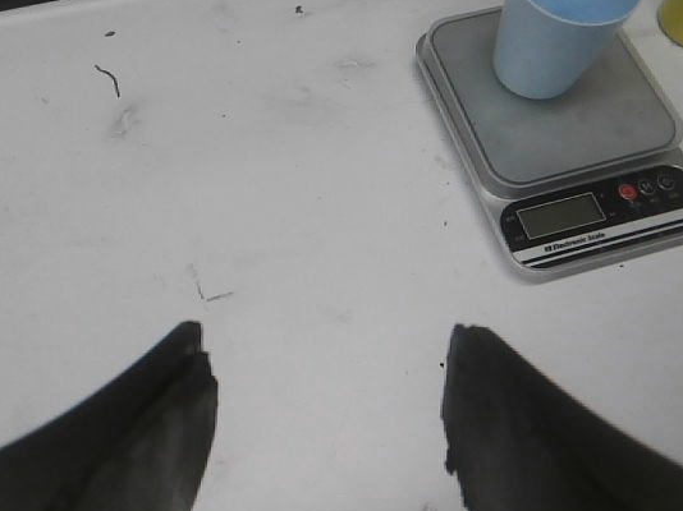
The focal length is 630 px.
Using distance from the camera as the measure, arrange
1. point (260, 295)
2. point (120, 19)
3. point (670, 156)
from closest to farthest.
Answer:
1. point (260, 295)
2. point (670, 156)
3. point (120, 19)

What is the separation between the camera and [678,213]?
0.41 meters

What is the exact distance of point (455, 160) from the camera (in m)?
0.44

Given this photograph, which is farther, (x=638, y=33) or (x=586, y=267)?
(x=638, y=33)

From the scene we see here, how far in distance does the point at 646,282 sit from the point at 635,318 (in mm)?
27

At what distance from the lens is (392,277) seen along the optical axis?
40.4 cm

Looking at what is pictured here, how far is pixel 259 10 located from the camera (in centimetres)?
49.1

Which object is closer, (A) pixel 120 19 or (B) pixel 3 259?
(B) pixel 3 259

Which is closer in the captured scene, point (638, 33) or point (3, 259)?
point (3, 259)

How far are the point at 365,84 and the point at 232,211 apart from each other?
0.14m

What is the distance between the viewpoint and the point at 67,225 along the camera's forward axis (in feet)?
1.34

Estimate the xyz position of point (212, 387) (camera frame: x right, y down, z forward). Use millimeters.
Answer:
(-24, 25, 119)

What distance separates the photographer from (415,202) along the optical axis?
42.7 centimetres

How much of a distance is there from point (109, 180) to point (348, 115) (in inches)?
6.82

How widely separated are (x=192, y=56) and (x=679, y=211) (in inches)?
14.13

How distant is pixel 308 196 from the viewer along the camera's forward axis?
1.396 feet

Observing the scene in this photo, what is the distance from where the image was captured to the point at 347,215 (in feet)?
1.38

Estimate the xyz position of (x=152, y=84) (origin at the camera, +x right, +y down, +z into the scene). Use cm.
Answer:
(-13.9, -12.6, 45.7)

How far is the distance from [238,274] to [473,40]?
0.761 feet

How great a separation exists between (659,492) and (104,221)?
39.2 centimetres

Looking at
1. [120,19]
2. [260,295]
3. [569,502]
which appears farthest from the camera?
[120,19]

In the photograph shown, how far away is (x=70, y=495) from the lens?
0.07m

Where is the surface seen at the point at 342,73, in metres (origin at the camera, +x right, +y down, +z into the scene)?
(0.000, -0.138, 0.470)
